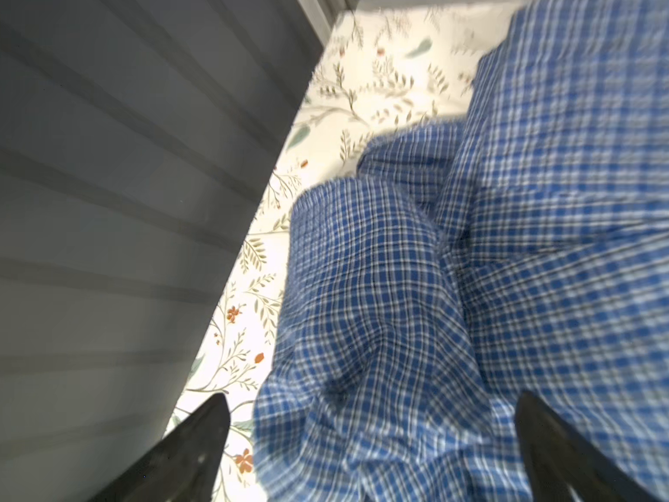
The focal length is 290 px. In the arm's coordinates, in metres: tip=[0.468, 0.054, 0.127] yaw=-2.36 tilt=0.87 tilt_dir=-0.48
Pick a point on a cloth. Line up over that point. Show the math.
Cloth: pixel (540, 252)
Going straight down, the gripper lands at: (398, 395)
Gap right in the picture ≈ 0.065 m
Gap up in the picture ≈ 0.053 m
Picture right, in the arm's axes = (cos(yaw), sin(yaw)) = (cos(-2.36), sin(-2.36)) = (-0.710, -0.704)
Picture up, in the arm's axes = (-sin(yaw), cos(yaw)) = (0.704, -0.710)
Move = gap right × picture right + gap up × picture up = 0.065 × (-0.710, -0.704) + 0.053 × (0.704, -0.710) = (-0.009, -0.083) m
Goal = tip + move = (0.468, 0.054) + (-0.009, -0.083) = (0.459, -0.029) m
Length of the move = √((-0.009)² + (-0.083)²) = 0.083 m
Lined up already (within 0.02 m)? 0.083 ≥ 0.02, so no
